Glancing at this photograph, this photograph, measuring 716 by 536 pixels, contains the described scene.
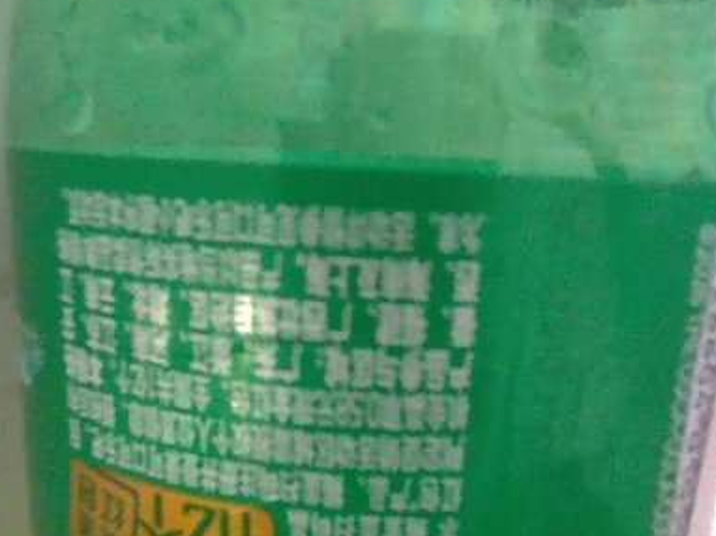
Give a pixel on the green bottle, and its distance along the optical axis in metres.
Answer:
[370, 351], 0.051 metres

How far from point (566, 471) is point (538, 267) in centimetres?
1.6

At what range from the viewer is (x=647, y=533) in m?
0.059

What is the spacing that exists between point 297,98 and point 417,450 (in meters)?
0.026

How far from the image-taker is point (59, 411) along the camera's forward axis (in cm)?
6.1

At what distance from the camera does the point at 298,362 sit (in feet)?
0.170

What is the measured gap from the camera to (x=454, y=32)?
0.053 m

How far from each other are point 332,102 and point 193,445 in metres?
0.027

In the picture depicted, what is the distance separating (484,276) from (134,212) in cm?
2.6

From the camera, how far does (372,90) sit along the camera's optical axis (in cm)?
5.2

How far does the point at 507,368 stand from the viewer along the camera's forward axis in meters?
0.052

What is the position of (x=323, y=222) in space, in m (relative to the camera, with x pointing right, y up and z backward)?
(-0.002, 0.003, -0.051)

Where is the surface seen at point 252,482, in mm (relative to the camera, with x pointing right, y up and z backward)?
(-8, -16, -53)

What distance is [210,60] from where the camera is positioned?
0.054 m

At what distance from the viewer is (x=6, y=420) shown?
3.13 inches
